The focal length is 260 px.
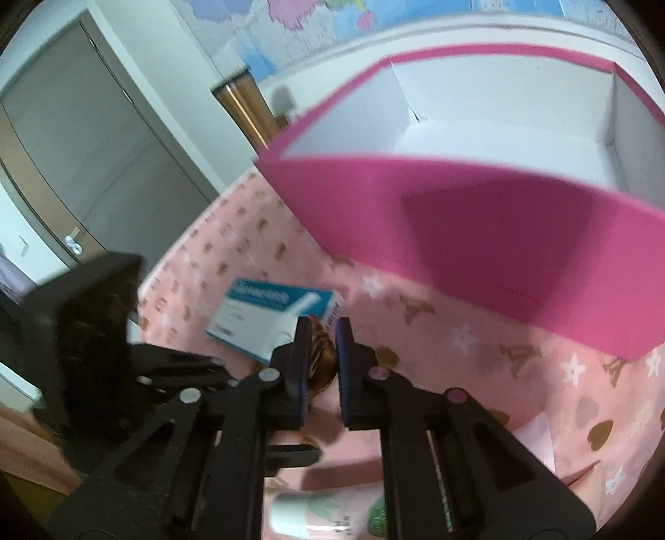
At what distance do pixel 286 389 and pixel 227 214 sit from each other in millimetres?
387

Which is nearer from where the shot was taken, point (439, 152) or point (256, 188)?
point (439, 152)

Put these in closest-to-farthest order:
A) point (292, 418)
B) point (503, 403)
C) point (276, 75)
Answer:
point (292, 418) → point (503, 403) → point (276, 75)

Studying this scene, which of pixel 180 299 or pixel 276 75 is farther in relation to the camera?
pixel 276 75

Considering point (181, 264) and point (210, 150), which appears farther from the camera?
point (210, 150)

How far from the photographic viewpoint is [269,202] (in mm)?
364

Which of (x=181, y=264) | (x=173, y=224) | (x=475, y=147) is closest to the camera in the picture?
(x=475, y=147)

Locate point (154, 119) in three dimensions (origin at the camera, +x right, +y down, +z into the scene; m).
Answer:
(-0.880, -0.745, 0.963)

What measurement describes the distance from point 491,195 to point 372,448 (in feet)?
0.482

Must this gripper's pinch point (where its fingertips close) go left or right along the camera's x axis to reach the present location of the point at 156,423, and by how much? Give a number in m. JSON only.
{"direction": "left", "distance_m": 0.049}

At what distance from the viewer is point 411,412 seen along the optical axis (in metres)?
0.061

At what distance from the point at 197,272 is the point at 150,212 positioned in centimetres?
114.3

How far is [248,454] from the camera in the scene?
0.047 metres

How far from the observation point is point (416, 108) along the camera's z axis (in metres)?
0.284

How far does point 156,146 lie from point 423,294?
4.684ft

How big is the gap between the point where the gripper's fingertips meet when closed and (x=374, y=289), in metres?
0.074

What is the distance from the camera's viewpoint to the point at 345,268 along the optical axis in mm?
217

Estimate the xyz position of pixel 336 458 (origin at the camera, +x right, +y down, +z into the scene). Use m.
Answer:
(0.009, 0.125, 0.129)

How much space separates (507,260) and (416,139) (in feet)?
0.795

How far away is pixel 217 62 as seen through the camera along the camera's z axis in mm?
496

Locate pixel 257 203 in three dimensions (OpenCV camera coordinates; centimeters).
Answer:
(-10.1, -9.1, 37.9)

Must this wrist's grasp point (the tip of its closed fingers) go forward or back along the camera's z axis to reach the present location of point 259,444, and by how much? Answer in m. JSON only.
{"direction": "back", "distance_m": 0.076}

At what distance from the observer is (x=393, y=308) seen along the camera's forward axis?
0.567 feet

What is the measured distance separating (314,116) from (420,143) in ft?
0.465

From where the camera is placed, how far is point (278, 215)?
0.326 m

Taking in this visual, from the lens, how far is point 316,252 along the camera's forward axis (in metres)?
0.247

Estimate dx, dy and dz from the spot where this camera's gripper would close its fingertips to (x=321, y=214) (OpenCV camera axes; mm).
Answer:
(-3, -71, 51)
